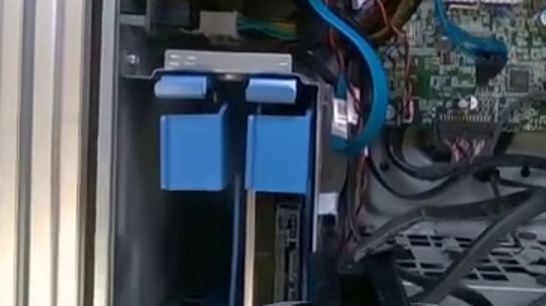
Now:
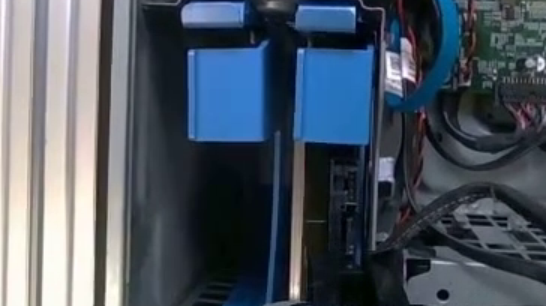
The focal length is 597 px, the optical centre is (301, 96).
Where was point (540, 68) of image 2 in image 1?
[473, 106]
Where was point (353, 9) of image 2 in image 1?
[293, 84]
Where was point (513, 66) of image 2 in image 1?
[450, 105]
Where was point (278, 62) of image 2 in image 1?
[235, 123]
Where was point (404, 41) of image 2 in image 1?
[349, 89]
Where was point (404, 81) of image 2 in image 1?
[349, 125]
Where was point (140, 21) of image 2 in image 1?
[121, 87]
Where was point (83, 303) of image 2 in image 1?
out of view
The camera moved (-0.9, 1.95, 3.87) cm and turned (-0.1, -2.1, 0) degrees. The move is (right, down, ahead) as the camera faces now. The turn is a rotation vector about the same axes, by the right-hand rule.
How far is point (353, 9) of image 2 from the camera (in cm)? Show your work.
In image 1: (293, 84)
Lens distortion: small
With the camera's turn undone = (293, 84) rotated by (0.1, 2.1, 0) degrees = (315, 83)
Shift in y = 83 − 9 = 74 px
Pixels from centre = 83 − 96 = -13 px
Depth = (focal length × move down − pixels from centre × move ahead) ÷ shift = (597 × 1.95 − (-13) × 3.87) ÷ 74 = (1164.15 − (-50.31)) ÷ 74 = 1214.46 ÷ 74 = 16.4 cm
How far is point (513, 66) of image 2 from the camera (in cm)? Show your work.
In image 1: (450, 105)
Lens distortion: small
With the camera's turn undone = (450, 105) rotated by (0.1, 2.1, 0) degrees = (473, 104)
Shift in x = 473 − 513 = -40 px
Pixels from centre = 473 − 301 = 172 px
Depth = (focal length × move right − pixels from centre × move ahead) ÷ shift = (597 × (-0.9) − 172 × 3.87) ÷ (-40) = (-537.3 − 665.64) ÷ (-40) = -1202.94 ÷ (-40) = 30.1 cm
